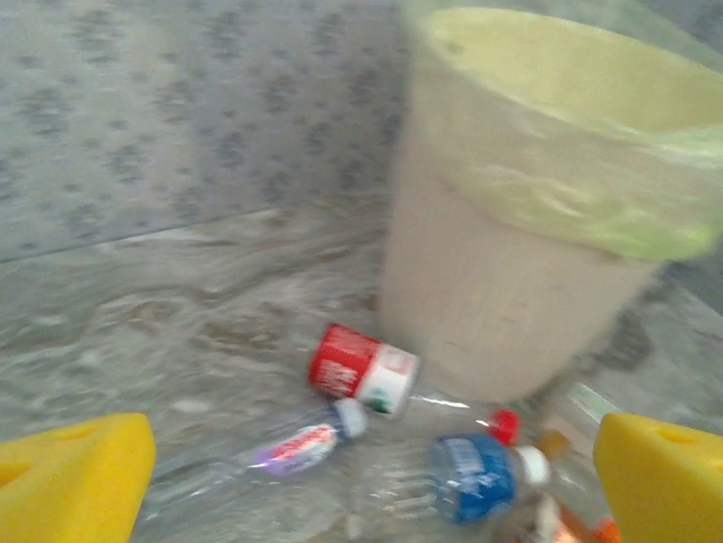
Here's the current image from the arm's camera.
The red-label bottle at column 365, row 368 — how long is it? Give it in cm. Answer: 8.9 centimeters.
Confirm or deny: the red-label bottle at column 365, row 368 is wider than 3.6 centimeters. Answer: Yes.
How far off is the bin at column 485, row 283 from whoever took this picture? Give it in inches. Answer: 13.1 inches.
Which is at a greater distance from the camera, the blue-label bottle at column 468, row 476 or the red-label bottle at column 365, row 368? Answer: The red-label bottle.
